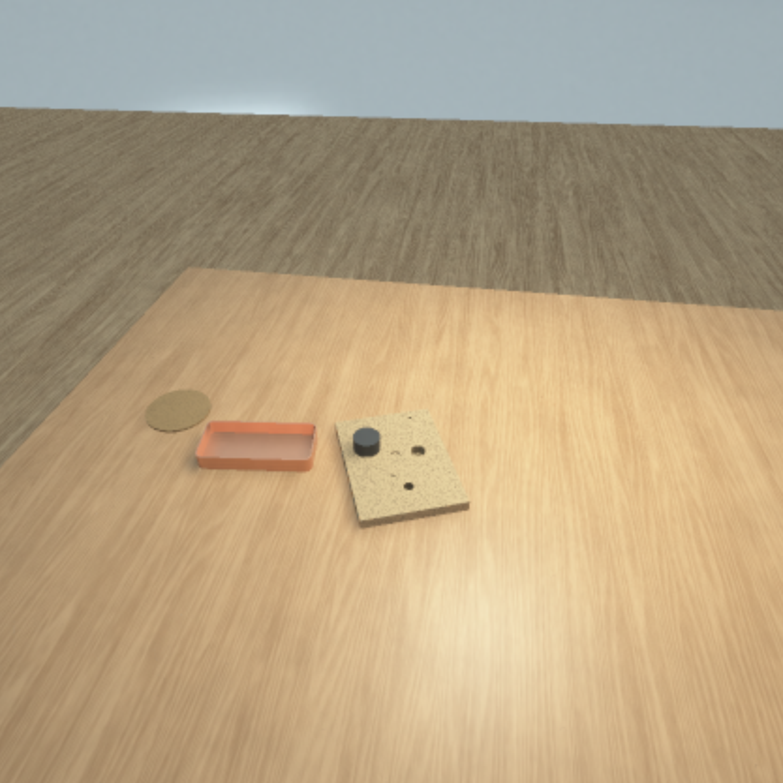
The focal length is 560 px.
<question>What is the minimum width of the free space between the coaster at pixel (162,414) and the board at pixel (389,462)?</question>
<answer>19 centimeters</answer>
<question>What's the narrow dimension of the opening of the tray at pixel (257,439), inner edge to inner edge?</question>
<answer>7 centimeters</answer>
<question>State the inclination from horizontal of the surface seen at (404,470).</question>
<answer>0°</answer>
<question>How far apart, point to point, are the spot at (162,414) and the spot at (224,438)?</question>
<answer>11 centimeters</answer>
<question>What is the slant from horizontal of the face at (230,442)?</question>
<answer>1°</answer>
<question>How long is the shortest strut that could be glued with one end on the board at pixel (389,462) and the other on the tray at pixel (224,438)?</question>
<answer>3 centimeters</answer>
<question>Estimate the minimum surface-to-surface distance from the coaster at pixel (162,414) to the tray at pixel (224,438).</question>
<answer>3 centimeters</answer>
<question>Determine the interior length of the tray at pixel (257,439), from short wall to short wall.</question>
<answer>15 centimeters</answer>
